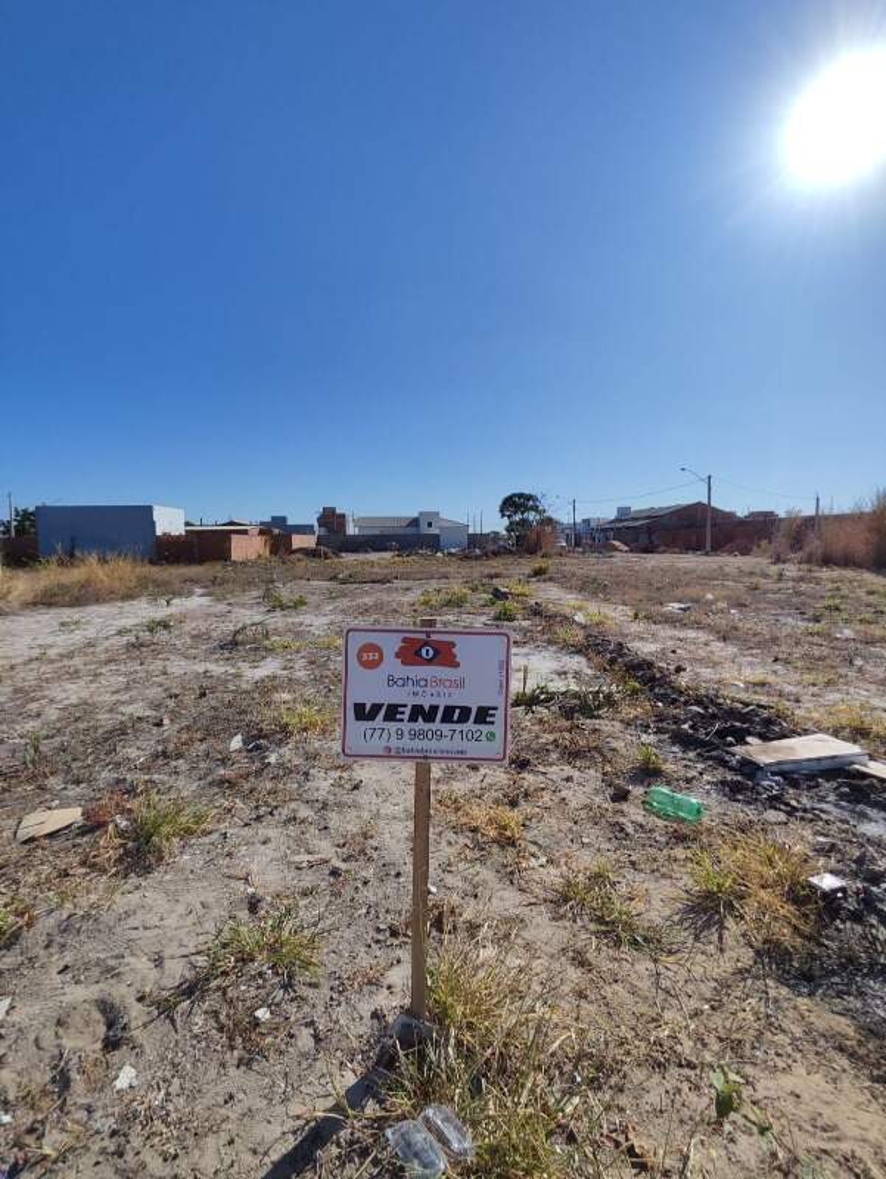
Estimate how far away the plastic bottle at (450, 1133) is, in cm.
128.7
